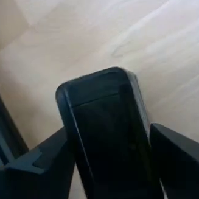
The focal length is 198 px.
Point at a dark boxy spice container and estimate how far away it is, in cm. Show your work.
Location: (103, 120)
Edge pixels: (74, 153), (148, 132)
Apparent size = √((148 − 74)² + (153 − 132)²) = 77 px
Physical size ≈ 3.2 cm
Depth = focal length × physical size ÷ apparent size = 198 × 3.2 ÷ 77 = 8.2 cm
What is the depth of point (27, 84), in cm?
17.6
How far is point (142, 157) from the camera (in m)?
0.08
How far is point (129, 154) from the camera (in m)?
0.08
